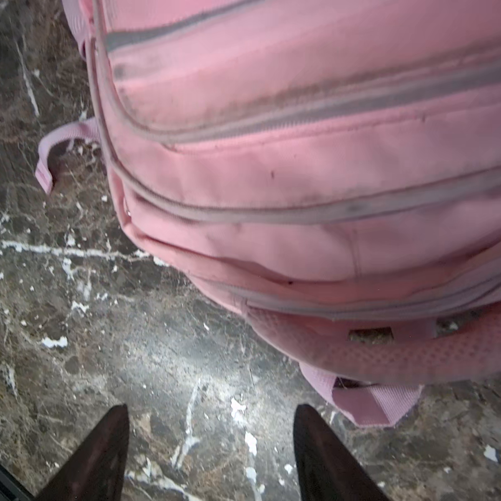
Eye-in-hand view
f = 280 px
Would rotating the camera to the left push the bag at <360, 159> further from the centre of view? Answer in JSON. -> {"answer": "yes"}
If you covered the half of the photo that does show the part of the bag at <360, 159>, which half would stay visible, right or left? Answer in JSON. -> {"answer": "left"}
